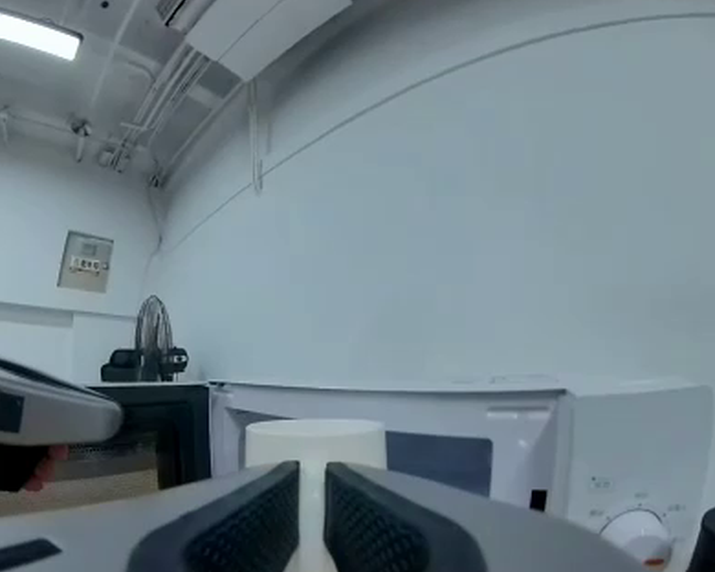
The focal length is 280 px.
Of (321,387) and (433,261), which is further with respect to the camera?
(433,261)

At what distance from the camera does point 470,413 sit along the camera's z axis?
0.533ft

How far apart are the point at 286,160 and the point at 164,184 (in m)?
2.064

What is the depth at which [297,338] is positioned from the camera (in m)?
1.148

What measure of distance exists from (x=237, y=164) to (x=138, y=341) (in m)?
1.390

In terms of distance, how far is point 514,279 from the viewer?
0.755 metres

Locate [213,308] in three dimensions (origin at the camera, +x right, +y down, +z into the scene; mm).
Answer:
(-892, 130, 1575)

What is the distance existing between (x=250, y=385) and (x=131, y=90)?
2.883 meters

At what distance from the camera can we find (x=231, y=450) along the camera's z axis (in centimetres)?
26.8

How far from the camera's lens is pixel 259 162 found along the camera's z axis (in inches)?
62.11

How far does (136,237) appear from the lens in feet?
7.414

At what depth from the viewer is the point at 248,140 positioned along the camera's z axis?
1729 millimetres

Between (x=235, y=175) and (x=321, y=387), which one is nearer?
(x=321, y=387)

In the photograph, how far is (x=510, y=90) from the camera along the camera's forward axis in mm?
852

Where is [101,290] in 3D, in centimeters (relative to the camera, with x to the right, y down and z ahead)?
(-232.9, -2.5, 192.9)

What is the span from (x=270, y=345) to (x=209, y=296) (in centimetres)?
70.9

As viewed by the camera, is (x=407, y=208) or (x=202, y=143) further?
(x=202, y=143)
